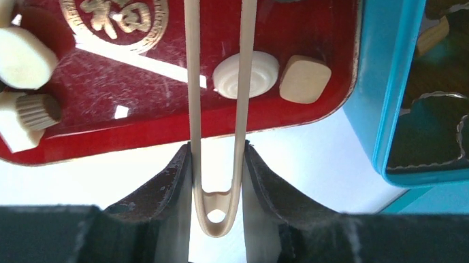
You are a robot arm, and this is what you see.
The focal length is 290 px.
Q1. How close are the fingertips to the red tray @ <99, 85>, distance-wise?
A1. The red tray @ <99, 85> is 3.6 inches away.

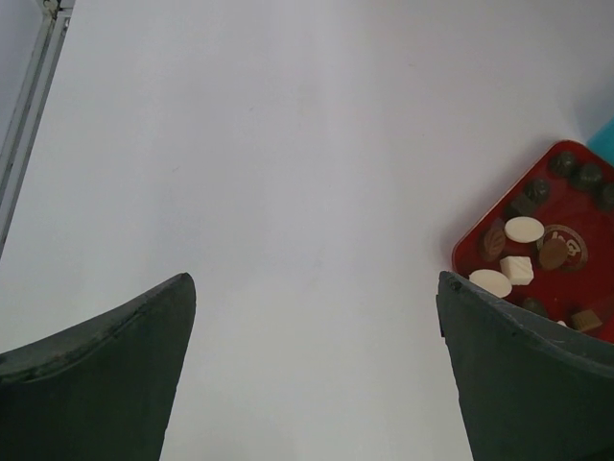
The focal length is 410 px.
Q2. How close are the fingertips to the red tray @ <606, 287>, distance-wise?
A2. The red tray @ <606, 287> is 15.9 inches away.

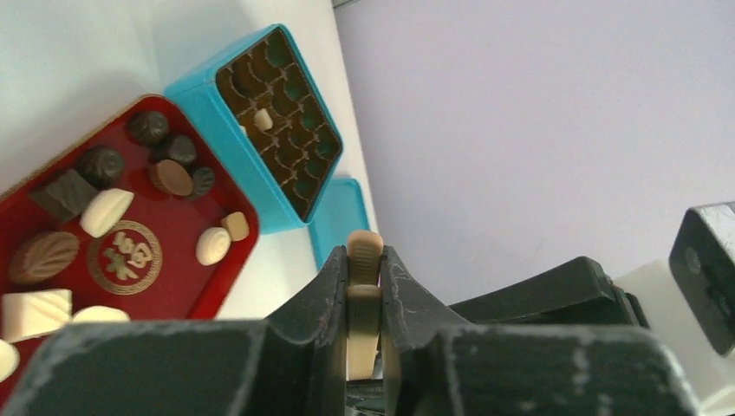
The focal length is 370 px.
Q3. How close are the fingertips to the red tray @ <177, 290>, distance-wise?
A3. The red tray @ <177, 290> is 9.0 inches away.

